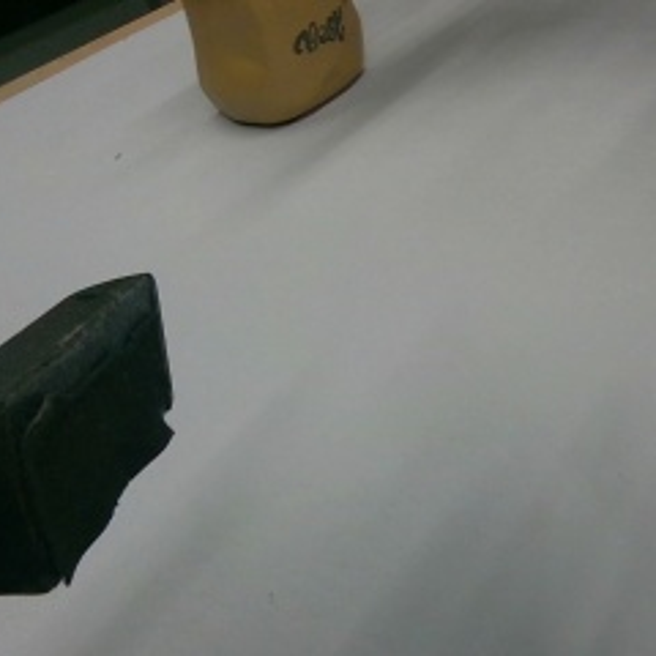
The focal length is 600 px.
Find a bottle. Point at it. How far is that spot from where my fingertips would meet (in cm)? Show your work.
Where the fingertips would meet: at (414, 302), depth ≈ 10.8 cm
Bottle: at (277, 47), depth ≈ 25.9 cm
Forward = object depth - fingertip depth = 25.9 - 10.8 = 15.1 cm
Right of the fingertips ≈ -5.3 cm
Down from the fingertips ≈ -11.8 cm
Straight-line distance = √(forward² + right² + down²) = √(15.1² + (-5.3)² + (-11.8)²) = 19.9 cm
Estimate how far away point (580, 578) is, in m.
0.124
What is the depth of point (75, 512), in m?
0.074
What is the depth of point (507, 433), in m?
0.151
